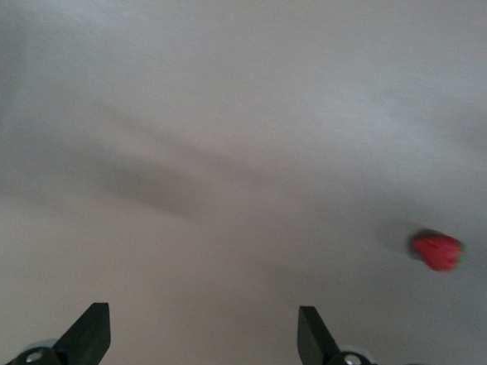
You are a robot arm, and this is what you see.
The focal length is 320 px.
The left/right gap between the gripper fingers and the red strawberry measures 19.1 cm right.
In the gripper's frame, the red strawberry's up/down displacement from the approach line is 1.1 cm up.
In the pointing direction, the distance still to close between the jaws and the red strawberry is 10.4 cm.
